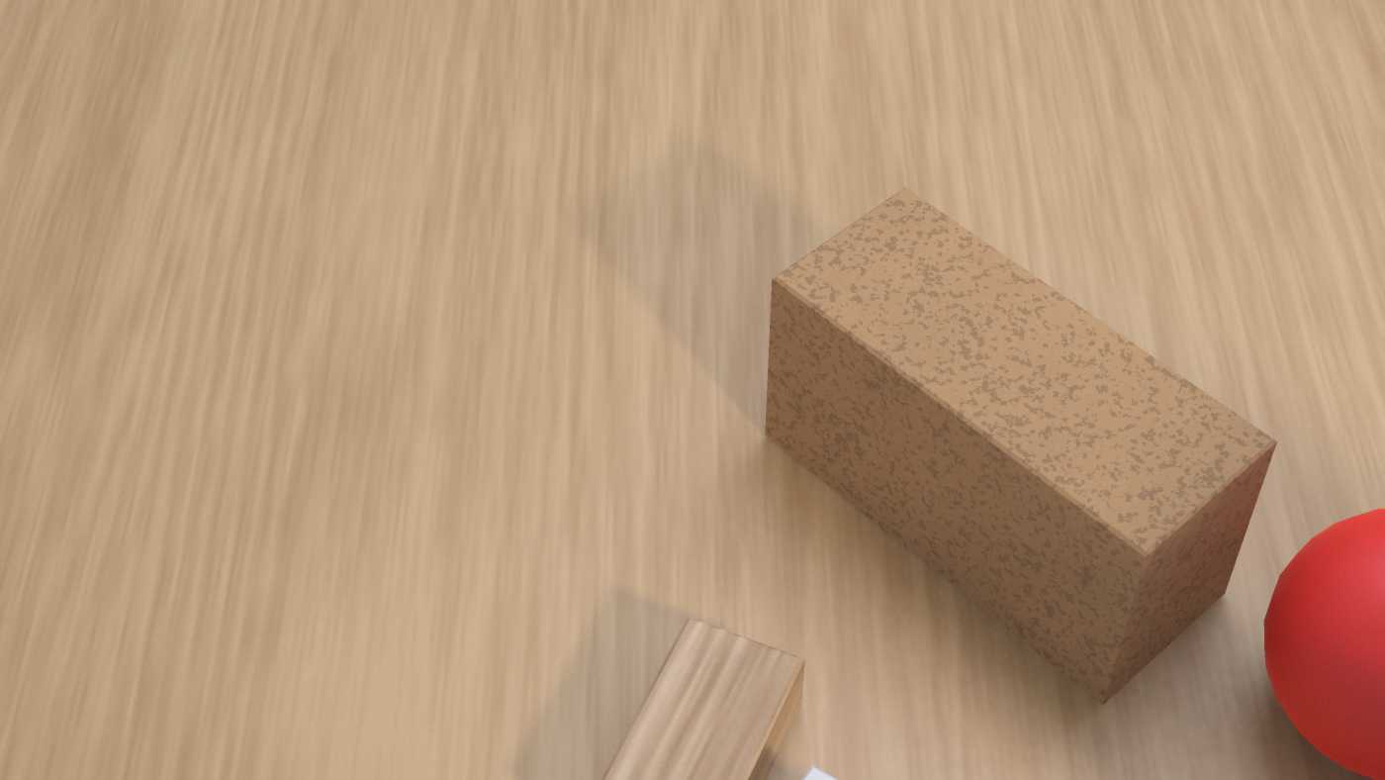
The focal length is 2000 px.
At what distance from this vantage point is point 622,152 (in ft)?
1.959

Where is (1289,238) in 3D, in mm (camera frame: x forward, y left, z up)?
(574, -171, 44)

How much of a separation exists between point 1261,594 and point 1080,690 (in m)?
0.055

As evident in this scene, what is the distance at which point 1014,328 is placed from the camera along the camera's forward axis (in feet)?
1.537

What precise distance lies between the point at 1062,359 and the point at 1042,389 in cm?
1.1

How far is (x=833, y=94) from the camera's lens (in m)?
0.615

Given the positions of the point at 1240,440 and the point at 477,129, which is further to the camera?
the point at 477,129

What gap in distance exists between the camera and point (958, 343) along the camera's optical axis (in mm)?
465

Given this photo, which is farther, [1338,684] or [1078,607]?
[1078,607]

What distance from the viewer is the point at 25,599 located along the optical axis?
1.608ft

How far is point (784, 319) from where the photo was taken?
1.594 ft

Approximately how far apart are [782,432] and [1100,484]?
0.103 m

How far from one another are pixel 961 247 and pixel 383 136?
0.658 feet

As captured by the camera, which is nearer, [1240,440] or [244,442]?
[1240,440]

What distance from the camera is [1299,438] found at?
524 millimetres

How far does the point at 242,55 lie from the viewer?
626 mm

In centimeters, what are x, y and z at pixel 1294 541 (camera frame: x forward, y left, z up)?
(50.2, -15.1, -3.8)
